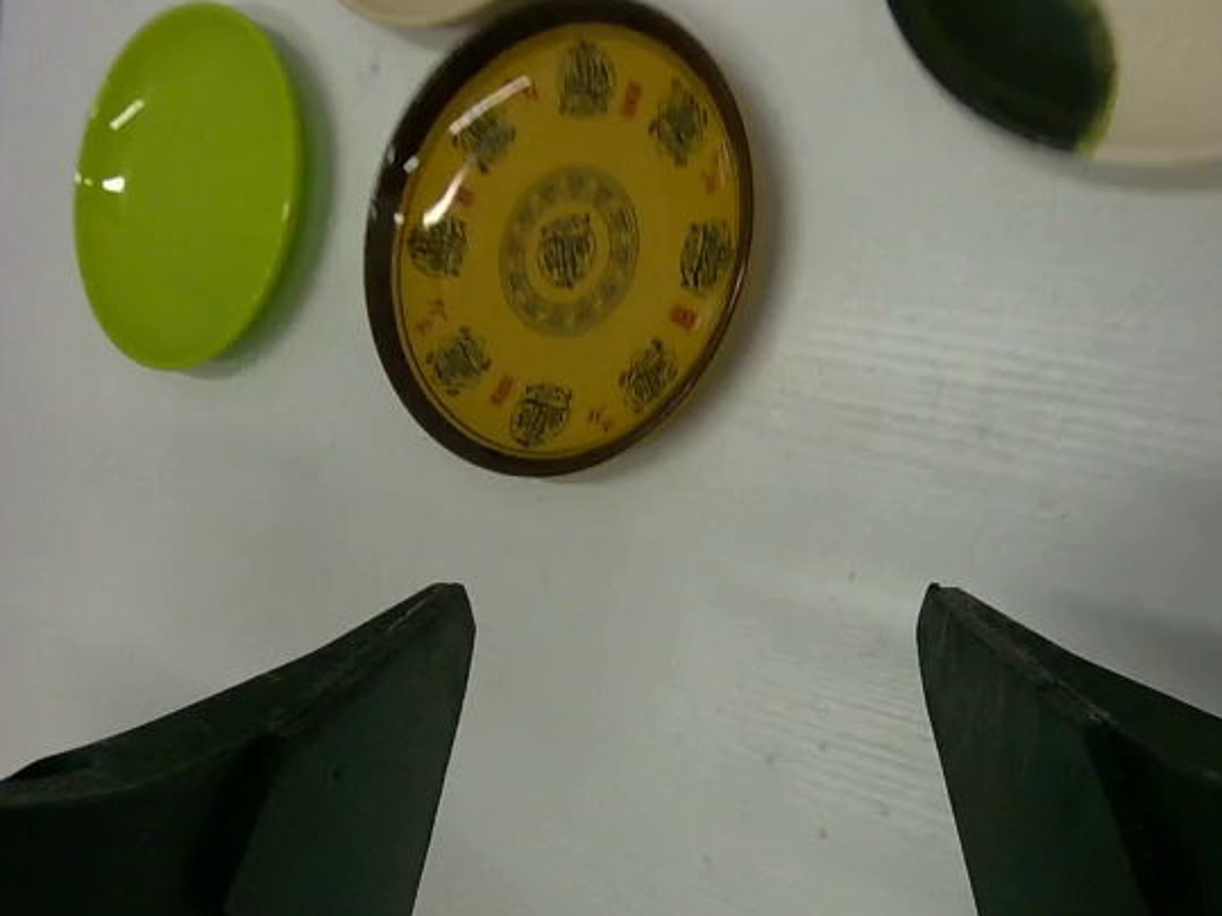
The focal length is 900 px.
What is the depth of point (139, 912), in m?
0.063
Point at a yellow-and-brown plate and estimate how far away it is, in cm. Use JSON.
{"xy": [567, 236], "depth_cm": 28.9}
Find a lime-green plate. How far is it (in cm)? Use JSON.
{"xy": [187, 184], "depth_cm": 38.2}
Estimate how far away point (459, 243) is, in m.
0.311
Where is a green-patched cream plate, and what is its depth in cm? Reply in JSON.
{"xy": [1175, 35], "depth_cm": 20.7}
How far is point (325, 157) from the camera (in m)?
0.346
